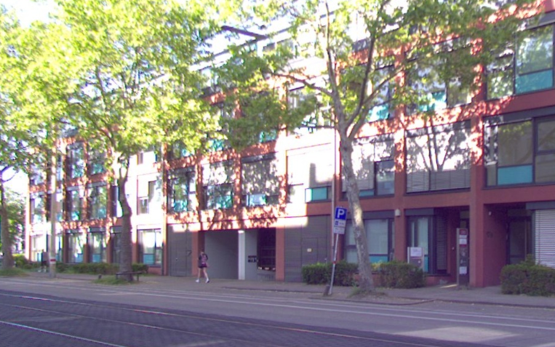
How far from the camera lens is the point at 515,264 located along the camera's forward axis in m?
19.8

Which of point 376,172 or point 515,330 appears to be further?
point 376,172

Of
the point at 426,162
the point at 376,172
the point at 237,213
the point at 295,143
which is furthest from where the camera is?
the point at 237,213

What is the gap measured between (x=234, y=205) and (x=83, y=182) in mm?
18846

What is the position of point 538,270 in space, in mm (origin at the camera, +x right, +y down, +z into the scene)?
(8208, 2929, 18291)

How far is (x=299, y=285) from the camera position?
26.7 m

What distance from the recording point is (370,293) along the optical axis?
19424mm

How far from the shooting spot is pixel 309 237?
2936 cm

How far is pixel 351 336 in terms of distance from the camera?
31.2 ft

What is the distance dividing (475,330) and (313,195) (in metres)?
18.7

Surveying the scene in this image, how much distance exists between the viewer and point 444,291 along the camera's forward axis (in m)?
20.8

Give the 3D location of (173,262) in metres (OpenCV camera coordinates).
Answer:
(-6.23, 5.31, 38.44)

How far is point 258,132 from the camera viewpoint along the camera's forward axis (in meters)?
23.7

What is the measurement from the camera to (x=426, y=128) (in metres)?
24.4

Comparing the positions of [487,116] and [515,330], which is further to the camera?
[487,116]

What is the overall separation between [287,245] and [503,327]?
1927 centimetres

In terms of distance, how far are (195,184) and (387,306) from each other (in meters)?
21.2

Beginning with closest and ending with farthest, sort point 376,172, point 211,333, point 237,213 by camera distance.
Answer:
point 211,333
point 376,172
point 237,213

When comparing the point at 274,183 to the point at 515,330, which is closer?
the point at 515,330

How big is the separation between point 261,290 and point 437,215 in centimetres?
778

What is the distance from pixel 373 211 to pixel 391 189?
1224mm

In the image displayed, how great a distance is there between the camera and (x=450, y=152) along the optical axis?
23450mm

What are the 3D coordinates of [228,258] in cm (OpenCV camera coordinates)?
(-289, 500, 3783)
